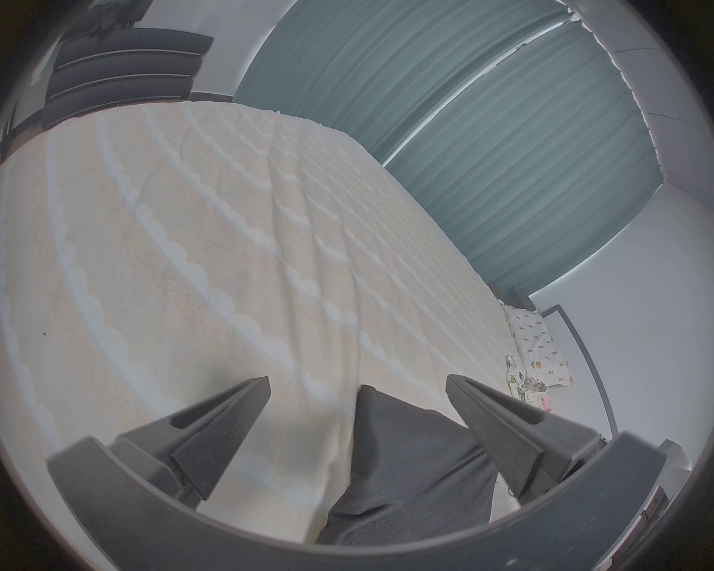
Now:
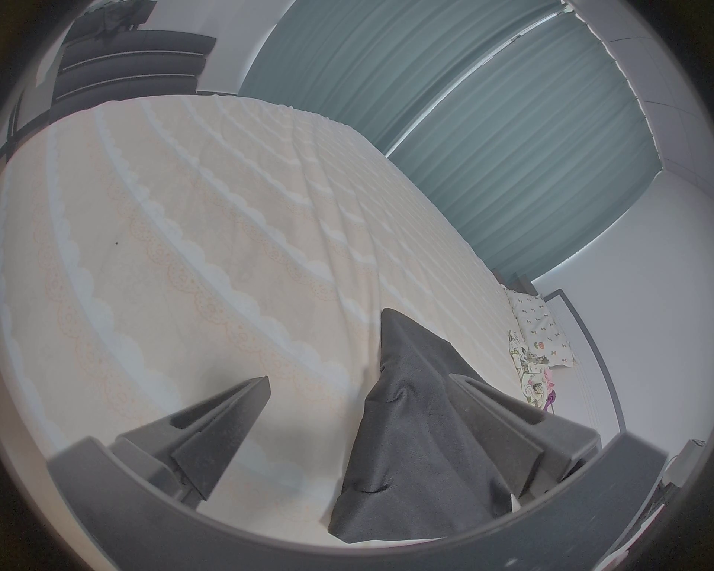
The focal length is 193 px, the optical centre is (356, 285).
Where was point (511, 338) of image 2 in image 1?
[509, 364]
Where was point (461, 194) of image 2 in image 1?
[460, 206]
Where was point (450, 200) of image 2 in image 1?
[449, 212]
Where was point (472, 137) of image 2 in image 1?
[473, 147]
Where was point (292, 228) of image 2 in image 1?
[245, 287]
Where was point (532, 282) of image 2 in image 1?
[530, 297]
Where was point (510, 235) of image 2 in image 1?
[509, 248]
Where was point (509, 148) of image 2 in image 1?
[511, 160]
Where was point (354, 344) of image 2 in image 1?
[320, 442]
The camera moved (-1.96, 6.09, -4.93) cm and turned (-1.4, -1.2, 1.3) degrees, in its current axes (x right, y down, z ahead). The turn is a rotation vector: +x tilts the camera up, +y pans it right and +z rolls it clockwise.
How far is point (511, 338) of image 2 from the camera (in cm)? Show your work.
In image 1: (509, 364)
Lens distortion: too large to triangulate
Estimated depth ≈ 64.9 cm
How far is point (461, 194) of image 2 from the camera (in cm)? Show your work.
In image 1: (460, 206)
Lens distortion: too large to triangulate
Estimated depth ≈ 132.3 cm
